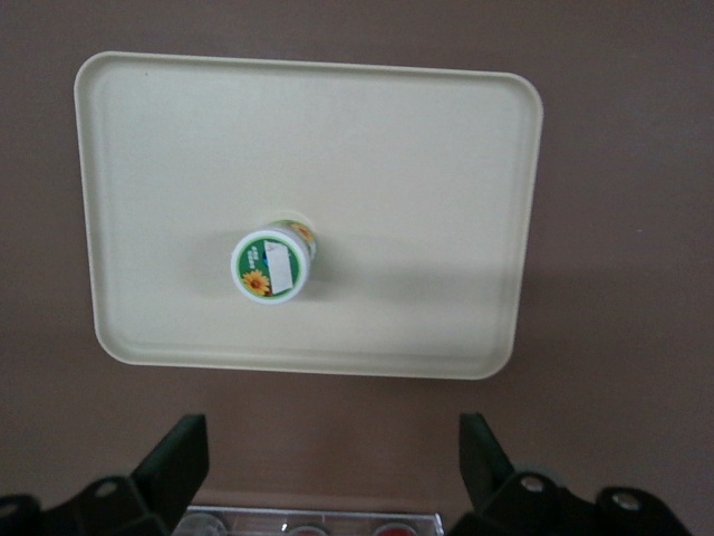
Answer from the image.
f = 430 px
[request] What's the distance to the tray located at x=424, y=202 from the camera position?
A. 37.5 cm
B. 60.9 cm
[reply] A.
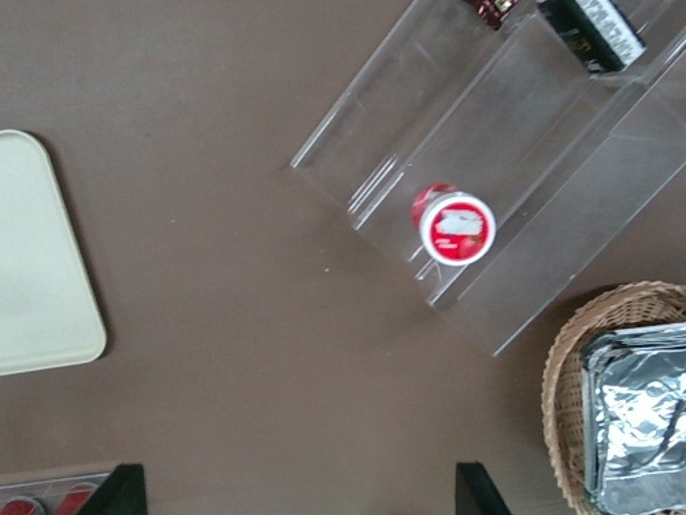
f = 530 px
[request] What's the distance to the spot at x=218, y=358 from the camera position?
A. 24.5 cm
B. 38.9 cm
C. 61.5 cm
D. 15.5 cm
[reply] C.
